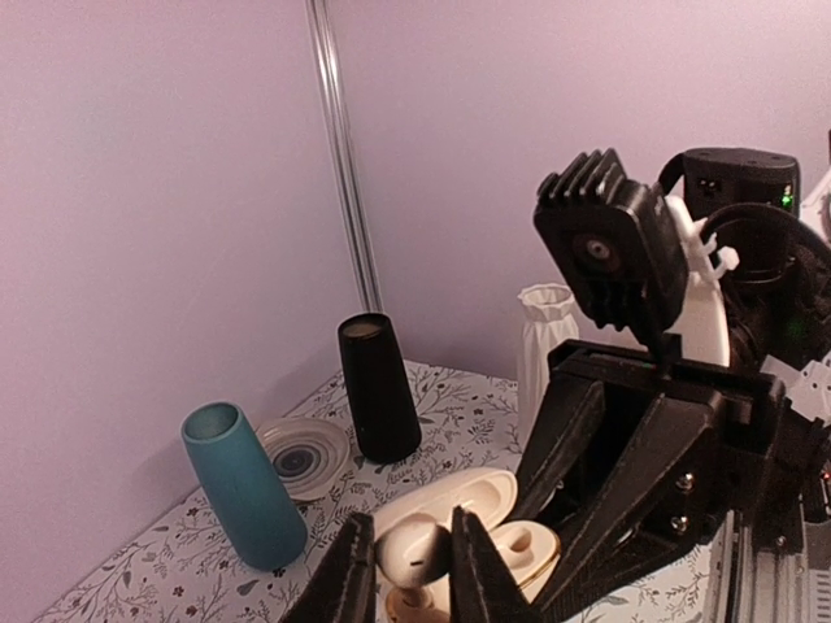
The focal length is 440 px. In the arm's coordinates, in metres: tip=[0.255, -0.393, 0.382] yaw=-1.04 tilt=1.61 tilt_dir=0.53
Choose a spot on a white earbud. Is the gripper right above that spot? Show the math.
White earbud: at (418, 556)
Spot straight below the gripper: (413, 529)
Gap right in the picture: about 0.001 m
Gap up in the picture: about -0.005 m
Picture right, in the arm's axes = (cos(yaw), sin(yaw)) = (cos(-1.04), sin(-1.04)) = (0.506, -0.862)
Picture up, in the arm's axes = (-sin(yaw), cos(yaw)) = (0.862, 0.506)
Move = gap right * picture right + gap up * picture up = 0.001 * (0.506, -0.862) + (-0.005) * (0.862, 0.506) = (-0.004, -0.003) m
New position = tip + move = (0.255, -0.393) + (-0.004, -0.003) = (0.251, -0.396) m
Distance to move = sqrt((-0.004)^2 + (-0.003)^2) = 0.005 m
Lined up (within 0.02 m)? 0.005 < 0.02, so yes
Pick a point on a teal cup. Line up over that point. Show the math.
Teal cup: at (244, 487)
Spot straight below the gripper: (413, 529)
Gap right in the picture: about -0.205 m
Gap up in the picture: about 0.239 m
Picture right, in the arm's axes = (cos(yaw), sin(yaw)) = (cos(-1.04), sin(-1.04)) = (0.506, -0.862)
Picture up, in the arm's axes = (-sin(yaw), cos(yaw)) = (0.862, 0.506)
Move = gap right * picture right + gap up * picture up = -0.205 * (0.506, -0.862) + 0.239 * (0.862, 0.506) = (0.102, 0.298) m
New position = tip + move = (0.255, -0.393) + (0.102, 0.298) = (0.357, -0.095) m
Distance to move = sqrt(0.102^2 + 0.298^2) = 0.315 m
Already lined up (within 0.02 m)? 0.315 >= 0.02, so no
